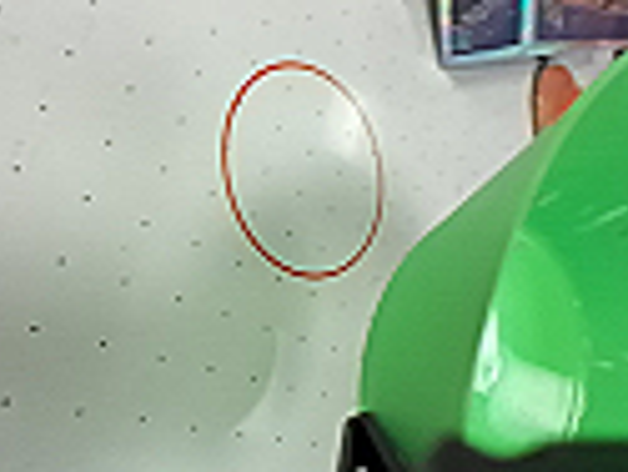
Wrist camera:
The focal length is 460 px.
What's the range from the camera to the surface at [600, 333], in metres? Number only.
0.175
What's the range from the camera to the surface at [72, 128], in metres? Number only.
0.176
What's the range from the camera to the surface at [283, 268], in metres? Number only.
0.245
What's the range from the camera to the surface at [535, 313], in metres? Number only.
0.171
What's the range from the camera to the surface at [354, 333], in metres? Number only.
0.279
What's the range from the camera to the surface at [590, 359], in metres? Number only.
0.175
